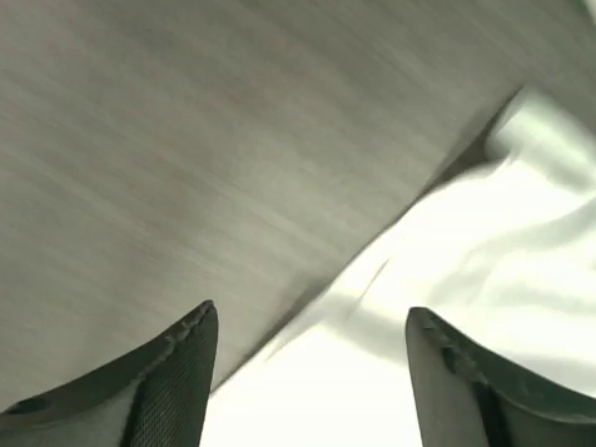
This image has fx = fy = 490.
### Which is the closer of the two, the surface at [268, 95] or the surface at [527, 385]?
Closer: the surface at [527, 385]

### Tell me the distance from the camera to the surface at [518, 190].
0.239 m or so.

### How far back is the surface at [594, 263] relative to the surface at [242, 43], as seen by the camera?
0.049 m more distance.

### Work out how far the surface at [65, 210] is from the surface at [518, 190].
~0.219 m

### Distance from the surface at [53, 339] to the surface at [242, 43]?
About 0.185 m apart.

